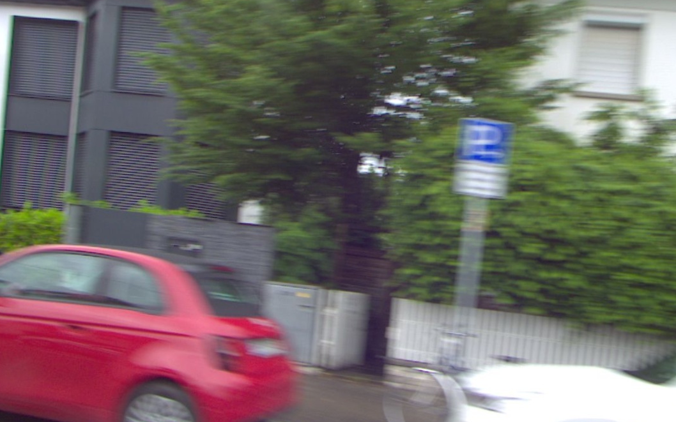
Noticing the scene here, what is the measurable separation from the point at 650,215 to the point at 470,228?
217cm

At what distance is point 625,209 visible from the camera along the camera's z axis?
762cm

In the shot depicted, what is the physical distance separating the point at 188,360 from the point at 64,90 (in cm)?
1675

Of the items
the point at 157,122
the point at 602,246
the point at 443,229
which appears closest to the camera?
the point at 602,246

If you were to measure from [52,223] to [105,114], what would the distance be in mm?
3312

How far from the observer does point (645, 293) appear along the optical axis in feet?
24.0

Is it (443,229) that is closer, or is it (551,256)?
(551,256)

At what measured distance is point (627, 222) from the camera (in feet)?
24.6

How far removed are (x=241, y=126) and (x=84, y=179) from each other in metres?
8.28

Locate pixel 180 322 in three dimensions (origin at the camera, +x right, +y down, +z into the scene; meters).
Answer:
(-1.15, 0.79, 4.72)

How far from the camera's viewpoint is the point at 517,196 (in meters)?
7.85

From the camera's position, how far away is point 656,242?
7.37 meters

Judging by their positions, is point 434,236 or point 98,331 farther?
point 434,236

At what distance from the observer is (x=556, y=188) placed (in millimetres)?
7672

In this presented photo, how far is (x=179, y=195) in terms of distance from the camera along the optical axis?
55.3ft

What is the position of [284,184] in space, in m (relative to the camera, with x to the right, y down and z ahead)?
(-0.88, -0.41, 10.89)

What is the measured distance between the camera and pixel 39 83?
19.5 m

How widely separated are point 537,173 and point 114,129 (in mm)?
12543

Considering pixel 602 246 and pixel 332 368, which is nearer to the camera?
pixel 602 246

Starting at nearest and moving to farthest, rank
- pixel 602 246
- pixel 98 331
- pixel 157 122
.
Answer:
1. pixel 98 331
2. pixel 602 246
3. pixel 157 122

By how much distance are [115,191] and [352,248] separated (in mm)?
8515

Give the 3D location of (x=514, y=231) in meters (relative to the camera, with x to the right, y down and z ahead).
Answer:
(2.20, 0.24, 7.70)

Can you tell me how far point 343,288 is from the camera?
36.4 ft
